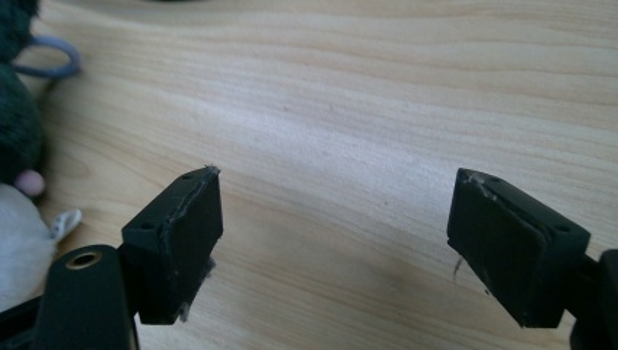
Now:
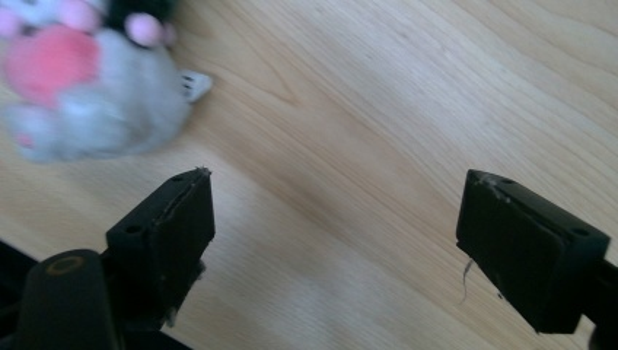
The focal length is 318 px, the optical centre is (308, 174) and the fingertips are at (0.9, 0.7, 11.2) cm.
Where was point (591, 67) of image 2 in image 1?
[495, 72]
